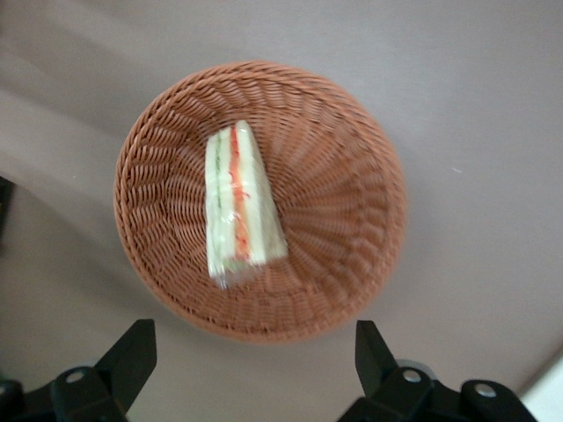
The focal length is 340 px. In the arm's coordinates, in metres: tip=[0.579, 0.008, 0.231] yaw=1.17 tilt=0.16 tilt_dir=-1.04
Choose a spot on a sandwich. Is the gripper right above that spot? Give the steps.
Sandwich: at (238, 207)
Going straight down, the gripper lands at: (290, 205)
Offset right in the image ≈ -0.038 m
Offset up in the image ≈ 0.021 m
Image right, in the arm's axes = (cos(yaw), sin(yaw)) = (cos(1.17), sin(1.17)) = (0.390, 0.921)
Image up, in the arm's axes = (-sin(yaw), cos(yaw)) = (-0.921, 0.390)
Move = offset right · image right + offset up · image up = -0.038 · (0.390, 0.921) + 0.021 · (-0.921, 0.390) = (-0.034, -0.027) m
New position = tip + move = (0.579, 0.008) + (-0.034, -0.027) = (0.545, -0.019) m
Distance to move = √((-0.034)² + (-0.027)²) = 0.043 m
Lined up (within 0.02 m)? 0.043 ≥ 0.02, so no
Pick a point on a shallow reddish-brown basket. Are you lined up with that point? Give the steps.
Shallow reddish-brown basket: at (352, 221)
Going straight down, the gripper lands at: (290, 205)
Offset right in the image ≈ 0.068 m
Offset up in the image ≈ -0.018 m
Image right, in the arm's axes = (cos(yaw), sin(yaw)) = (cos(1.17), sin(1.17)) = (0.390, 0.921)
Image up, in the arm's axes = (-sin(yaw), cos(yaw)) = (-0.921, 0.390)
Move = offset right · image right + offset up · image up = 0.068 · (0.390, 0.921) + (-0.018) · (-0.921, 0.390) = (0.043, 0.056) m
New position = tip + move = (0.579, 0.008) + (0.043, 0.056) = (0.622, 0.064) m
Distance to move = √(0.043² + 0.056²) = 0.071 m
Lined up (within 0.02 m)? 0.071 ≥ 0.02, so no
